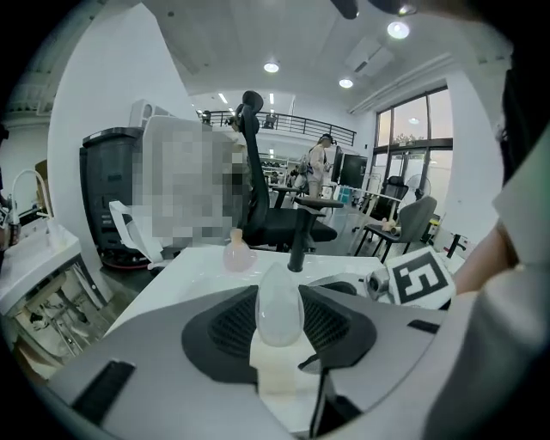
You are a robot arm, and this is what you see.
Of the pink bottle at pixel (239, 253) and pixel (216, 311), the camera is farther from the pink bottle at pixel (239, 253).
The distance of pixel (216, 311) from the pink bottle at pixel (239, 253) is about 278 millimeters.
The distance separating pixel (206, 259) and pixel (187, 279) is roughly 85 millimeters.
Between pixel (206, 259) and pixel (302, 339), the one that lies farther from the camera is pixel (206, 259).
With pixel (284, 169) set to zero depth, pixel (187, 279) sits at -5034 millimeters.
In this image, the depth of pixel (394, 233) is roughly 873 millimeters.
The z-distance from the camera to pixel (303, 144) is 4967 millimeters.
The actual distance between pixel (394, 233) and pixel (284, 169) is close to 5071 millimeters.
